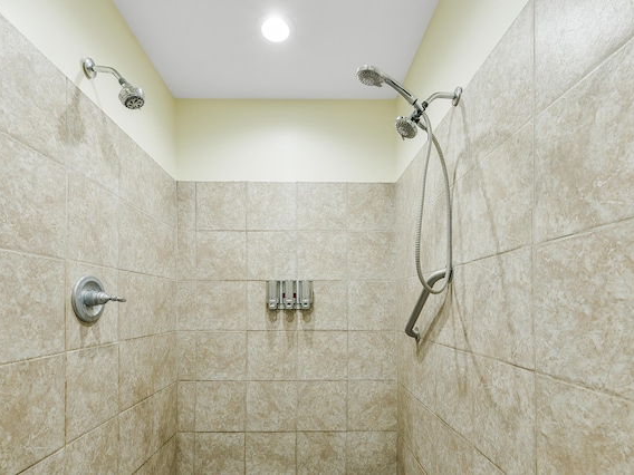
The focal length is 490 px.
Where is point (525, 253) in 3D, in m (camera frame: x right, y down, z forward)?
(0.48, 0.04, 1.14)

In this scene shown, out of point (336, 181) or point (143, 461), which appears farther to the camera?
point (336, 181)

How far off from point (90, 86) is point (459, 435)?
5.54ft

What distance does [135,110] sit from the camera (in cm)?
213

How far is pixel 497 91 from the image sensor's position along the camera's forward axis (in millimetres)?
1311

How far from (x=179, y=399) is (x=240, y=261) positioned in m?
0.83

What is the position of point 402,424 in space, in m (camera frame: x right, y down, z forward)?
(0.44, 0.96, 2.53)

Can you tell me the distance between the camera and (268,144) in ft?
9.16

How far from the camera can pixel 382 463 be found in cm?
268

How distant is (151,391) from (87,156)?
1.16 metres

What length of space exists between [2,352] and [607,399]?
1282 mm

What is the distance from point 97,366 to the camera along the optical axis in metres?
1.69

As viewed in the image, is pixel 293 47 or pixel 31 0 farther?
pixel 293 47

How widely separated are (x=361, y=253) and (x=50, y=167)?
1.72 metres

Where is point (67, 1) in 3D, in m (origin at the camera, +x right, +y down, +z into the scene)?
(-0.78, -0.74, 1.53)

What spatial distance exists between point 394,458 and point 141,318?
1.57 metres

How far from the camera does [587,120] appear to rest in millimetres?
892

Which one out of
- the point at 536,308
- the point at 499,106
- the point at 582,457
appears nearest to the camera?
the point at 582,457

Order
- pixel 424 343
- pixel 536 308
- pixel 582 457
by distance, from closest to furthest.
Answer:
pixel 582 457 → pixel 536 308 → pixel 424 343

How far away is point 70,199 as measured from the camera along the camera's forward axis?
1.51 m

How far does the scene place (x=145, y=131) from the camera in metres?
2.27

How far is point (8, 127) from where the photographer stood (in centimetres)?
120

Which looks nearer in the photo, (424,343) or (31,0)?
(31,0)
